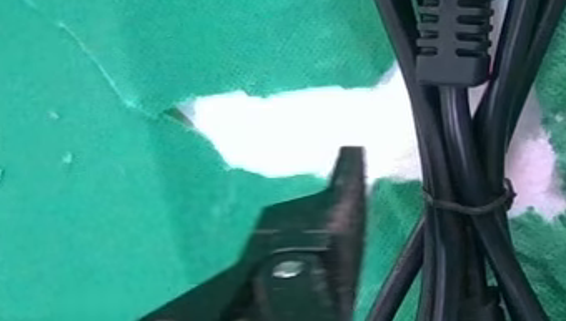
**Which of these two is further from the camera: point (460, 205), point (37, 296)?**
point (37, 296)

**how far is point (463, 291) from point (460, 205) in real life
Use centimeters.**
2.3

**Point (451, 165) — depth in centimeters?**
16.0

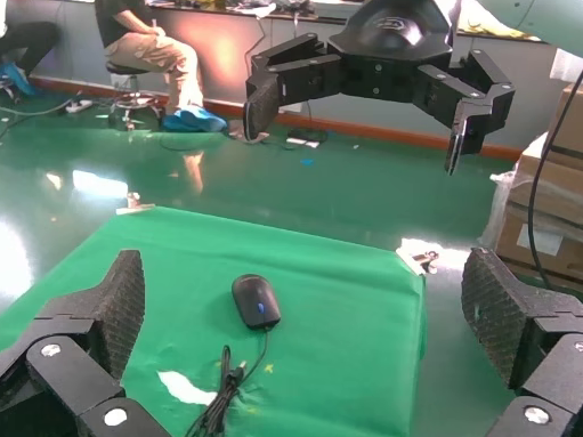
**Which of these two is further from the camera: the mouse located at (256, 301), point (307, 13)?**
point (307, 13)

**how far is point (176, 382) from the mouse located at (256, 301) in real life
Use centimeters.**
15.2

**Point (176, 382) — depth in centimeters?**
58.0

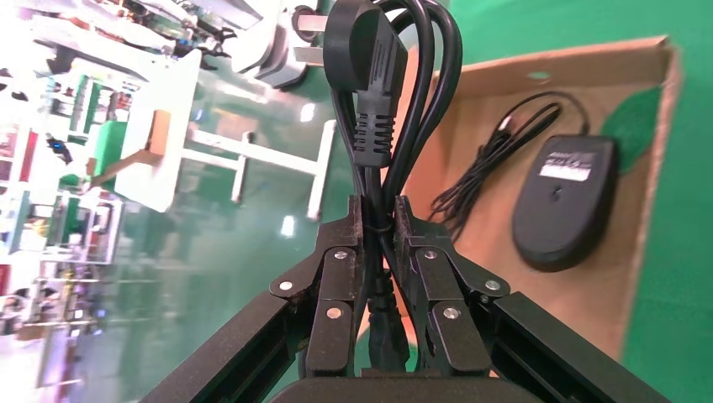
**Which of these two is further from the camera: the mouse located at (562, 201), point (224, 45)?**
point (224, 45)

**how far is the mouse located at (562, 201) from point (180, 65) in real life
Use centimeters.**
144.9

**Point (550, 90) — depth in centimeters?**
29.0

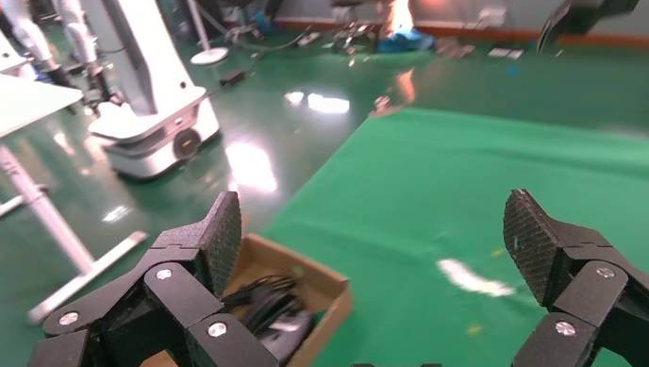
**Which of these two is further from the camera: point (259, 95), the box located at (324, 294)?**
point (259, 95)

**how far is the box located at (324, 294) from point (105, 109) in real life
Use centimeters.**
213.5

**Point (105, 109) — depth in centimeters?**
222.4

